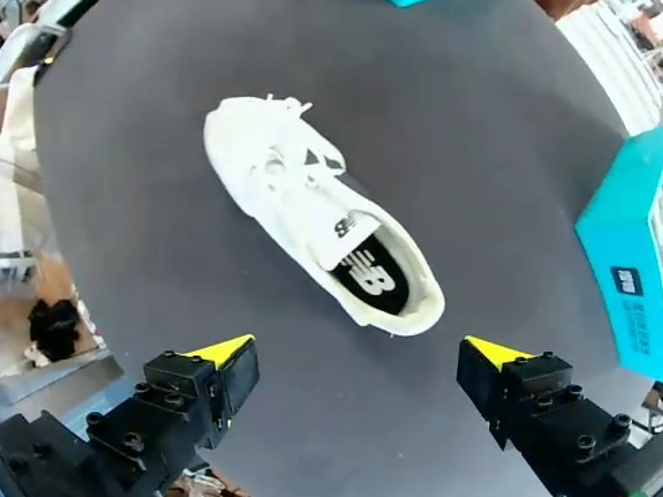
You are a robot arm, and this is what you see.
**Question:** How far back from the lens is the sneaker at column 316, row 205? Report lengths in mm. Just the number.
**Answer:** 210

**Question:** How far back from the lens is the spot at pixel column 462, row 22? Report lengths in mm. Just the number.
**Answer:** 293

**Question:** How far back from the lens is the spot at pixel column 439, row 117? Report lengths in mm. Just the number.
**Answer:** 299

**Question:** How far back from the lens is the spot at pixel column 442, row 349? Report lengths in mm. Just the number.
**Answer:** 305

**Question:** How far back from the lens is the spot at pixel column 520, row 364? Report lengths in mm. Just the number.
**Answer:** 68

**Question:** How far back from the lens is the spot at pixel column 565, row 147? Report lengths in mm. Just the number.
**Answer:** 299

**Question:** is the spot at pixel column 387, row 135 further away than 600 millimeters from cam
Write 1 for yes and 0 for no.
**Answer:** 0

